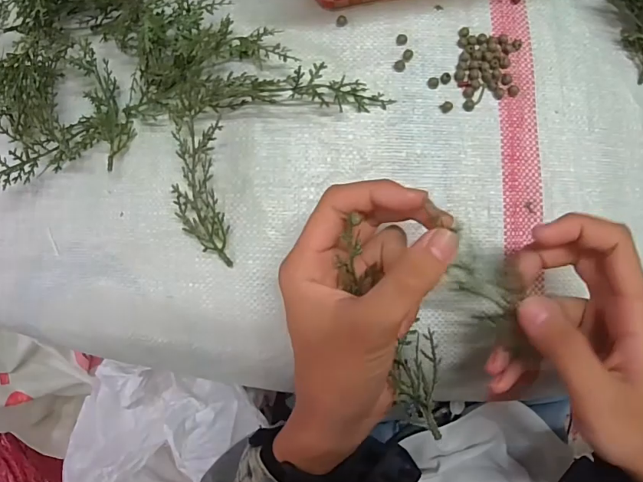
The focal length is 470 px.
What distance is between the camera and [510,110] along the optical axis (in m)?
0.30

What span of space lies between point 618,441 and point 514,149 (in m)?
0.20

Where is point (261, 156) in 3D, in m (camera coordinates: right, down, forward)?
(-0.040, -0.056, 0.311)

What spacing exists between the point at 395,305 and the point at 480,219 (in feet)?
0.41

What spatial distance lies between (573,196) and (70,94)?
39.0 centimetres

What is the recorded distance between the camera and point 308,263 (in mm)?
244

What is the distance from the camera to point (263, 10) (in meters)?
0.31

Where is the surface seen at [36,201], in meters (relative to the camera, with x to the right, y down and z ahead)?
(-0.232, -0.030, 0.332)

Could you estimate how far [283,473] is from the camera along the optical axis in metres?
0.27

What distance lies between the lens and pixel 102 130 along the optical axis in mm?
301

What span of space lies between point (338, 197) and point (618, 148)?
8.52 inches

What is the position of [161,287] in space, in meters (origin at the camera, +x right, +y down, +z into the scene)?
(-0.114, 0.033, 0.321)

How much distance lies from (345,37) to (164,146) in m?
0.15

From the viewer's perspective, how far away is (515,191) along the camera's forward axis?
0.978 feet

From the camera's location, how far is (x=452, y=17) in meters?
0.30

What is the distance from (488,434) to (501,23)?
0.34 meters

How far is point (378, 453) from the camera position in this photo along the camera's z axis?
27.5cm

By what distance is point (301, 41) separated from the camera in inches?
12.38
